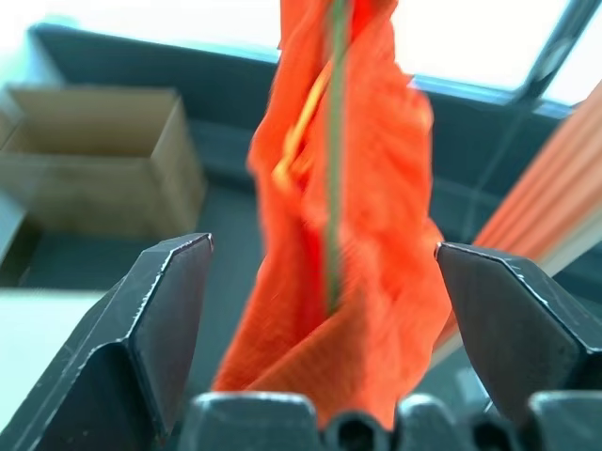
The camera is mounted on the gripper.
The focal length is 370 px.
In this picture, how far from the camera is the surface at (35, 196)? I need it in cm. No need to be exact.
88 cm
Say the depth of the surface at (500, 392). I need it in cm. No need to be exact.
8 cm
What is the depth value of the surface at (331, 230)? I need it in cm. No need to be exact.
10 cm
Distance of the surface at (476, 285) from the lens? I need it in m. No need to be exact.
0.09 m
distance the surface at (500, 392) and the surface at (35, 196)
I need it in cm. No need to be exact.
106 cm
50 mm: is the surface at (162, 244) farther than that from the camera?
yes
